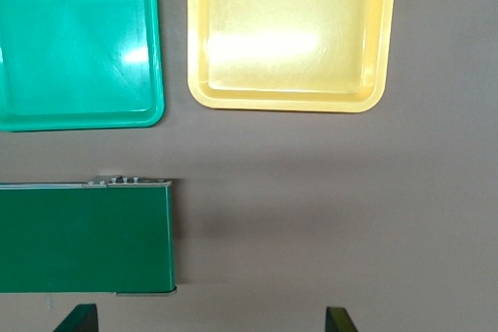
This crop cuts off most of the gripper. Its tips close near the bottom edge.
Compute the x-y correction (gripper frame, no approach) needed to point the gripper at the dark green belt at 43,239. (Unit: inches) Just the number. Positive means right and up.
-9.9, -2.6
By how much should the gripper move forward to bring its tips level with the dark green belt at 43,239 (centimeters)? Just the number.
35.1
